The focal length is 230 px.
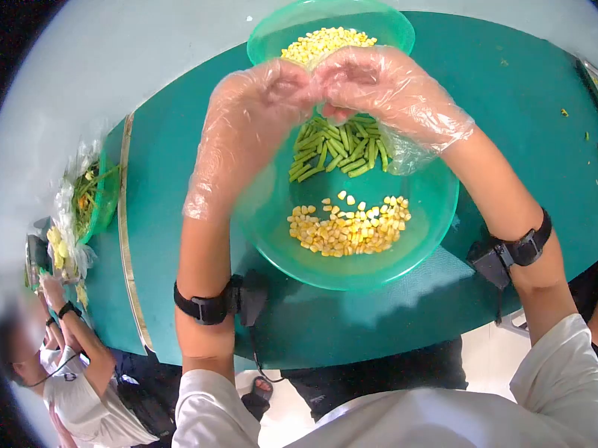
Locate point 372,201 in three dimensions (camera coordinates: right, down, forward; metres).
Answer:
(0.092, -0.029, 0.277)

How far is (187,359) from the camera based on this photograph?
0.23 meters

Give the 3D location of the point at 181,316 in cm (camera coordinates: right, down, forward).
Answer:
(-13.4, 9.9, 21.8)

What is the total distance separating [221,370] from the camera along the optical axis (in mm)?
243

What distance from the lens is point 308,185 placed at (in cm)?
29.7

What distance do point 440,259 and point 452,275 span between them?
0.03m

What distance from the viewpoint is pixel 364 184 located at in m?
0.28

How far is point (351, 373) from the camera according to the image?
36.0 centimetres

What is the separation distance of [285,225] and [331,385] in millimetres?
336

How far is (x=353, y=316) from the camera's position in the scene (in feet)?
0.90

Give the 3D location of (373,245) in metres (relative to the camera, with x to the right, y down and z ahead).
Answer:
(0.087, 0.025, 0.258)

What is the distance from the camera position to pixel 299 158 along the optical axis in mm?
297

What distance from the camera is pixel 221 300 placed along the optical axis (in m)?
0.23

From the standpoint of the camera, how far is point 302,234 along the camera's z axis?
0.28 m

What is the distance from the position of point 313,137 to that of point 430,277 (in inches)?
9.49
